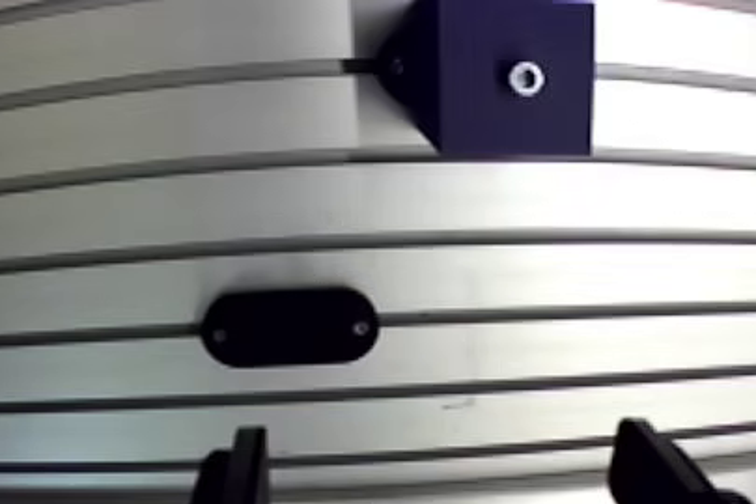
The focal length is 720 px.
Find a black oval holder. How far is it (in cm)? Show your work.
Position in the image: (288, 327)
Endpoints: (198, 331), (379, 322)
Size in pixels = √((379 - 198)² + (331 - 322)²) = 181 px
Real size ≈ 10.6 cm
Depth = focal length × real size / size in pixels = 720 × 10.6 / 181 = 42.2 cm
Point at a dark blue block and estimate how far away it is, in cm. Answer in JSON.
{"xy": [463, 105], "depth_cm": 30.2}
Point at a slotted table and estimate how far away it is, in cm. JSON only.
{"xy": [615, 195], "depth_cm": 39.0}
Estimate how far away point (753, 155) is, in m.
0.38
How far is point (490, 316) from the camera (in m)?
0.43
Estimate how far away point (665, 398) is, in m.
0.46
